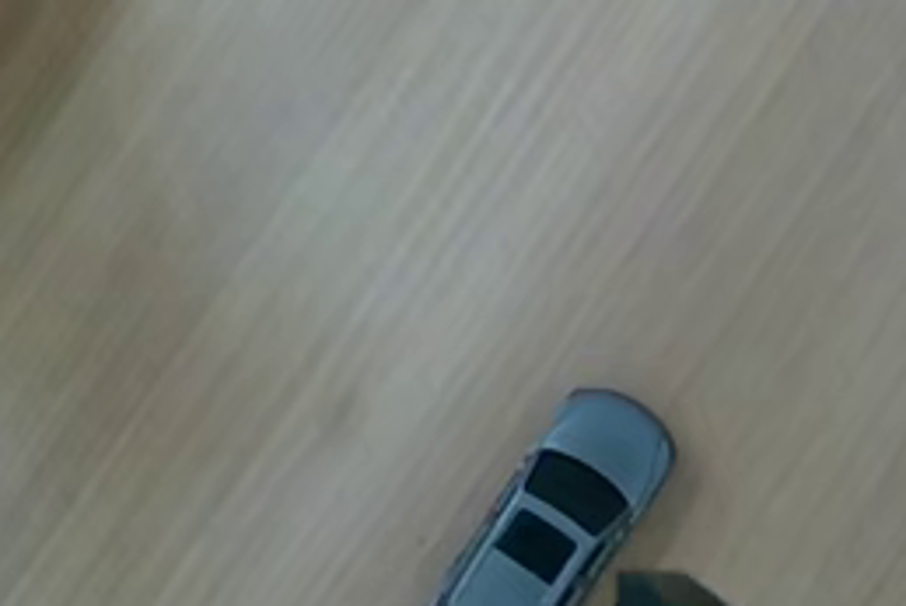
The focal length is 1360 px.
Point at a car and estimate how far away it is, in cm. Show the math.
Position in the image: (508, 597)
Edges: (494, 508), (596, 575)
Apparent size = √((596 - 494)² + (575 - 508)²) = 122 px
Actual size ≈ 2.4 cm
Depth = focal length × actual size / apparent size = 1360 × 2.4 / 122 = 26.8 cm
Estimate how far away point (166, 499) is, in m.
0.31
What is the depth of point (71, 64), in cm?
35.5
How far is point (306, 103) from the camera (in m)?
0.34
